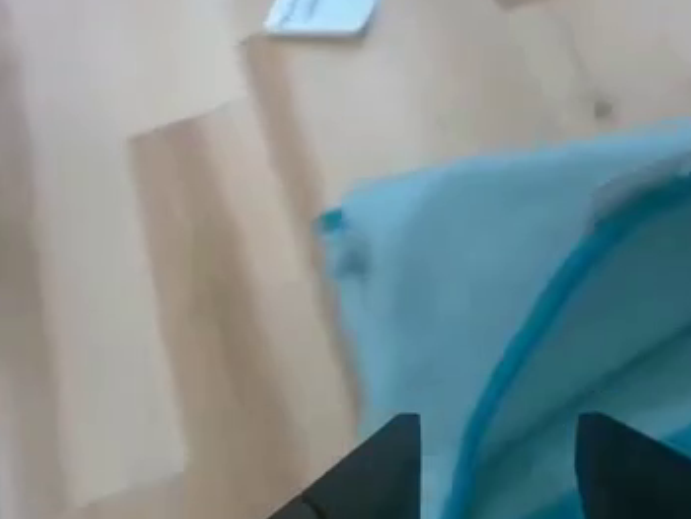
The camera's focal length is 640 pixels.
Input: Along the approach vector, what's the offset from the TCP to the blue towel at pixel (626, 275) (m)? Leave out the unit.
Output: 0.051
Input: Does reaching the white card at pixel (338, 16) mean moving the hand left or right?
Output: left
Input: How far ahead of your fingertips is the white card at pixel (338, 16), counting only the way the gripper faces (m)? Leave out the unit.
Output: 0.143
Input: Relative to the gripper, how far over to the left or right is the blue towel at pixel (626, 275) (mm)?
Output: right by 34
